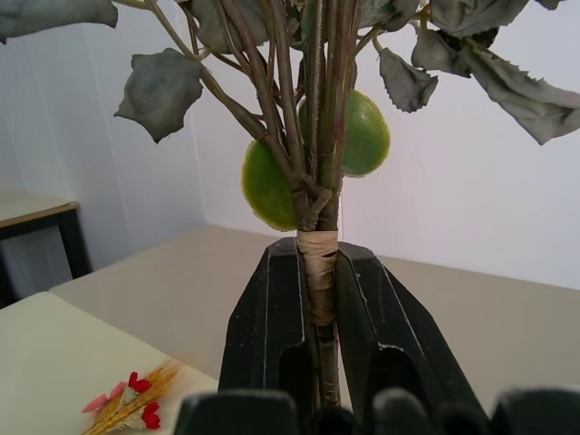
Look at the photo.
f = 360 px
**Question:** In this image, is the surface at (333, 145) over 20 centimeters away from the camera?
[A] Yes
[B] No
**Answer:** B

**Question:** If I'm looking through this camera, how far away is the surface at (343, 250)?
[A] 9 centimeters
[B] 5 centimeters
**Answer:** A

**Question:** 4.9 centimeters: is the surface at (349, 129) farther than that from the camera?
[A] No
[B] Yes
**Answer:** B

